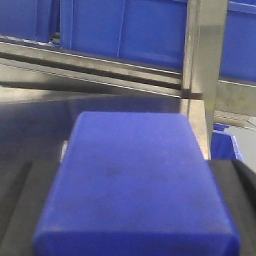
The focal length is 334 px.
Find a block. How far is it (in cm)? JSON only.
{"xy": [132, 212], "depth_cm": 7.6}
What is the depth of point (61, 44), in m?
0.674
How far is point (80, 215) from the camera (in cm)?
7.4
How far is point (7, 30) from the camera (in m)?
0.723
